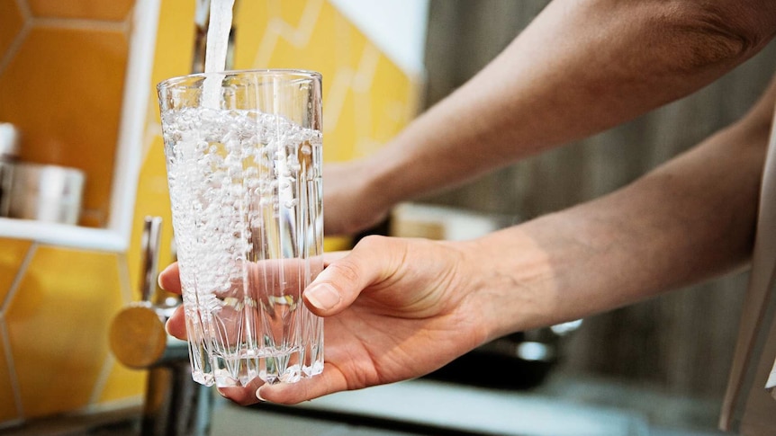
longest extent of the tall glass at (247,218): 5.7 in.
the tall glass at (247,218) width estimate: 2.8 in.
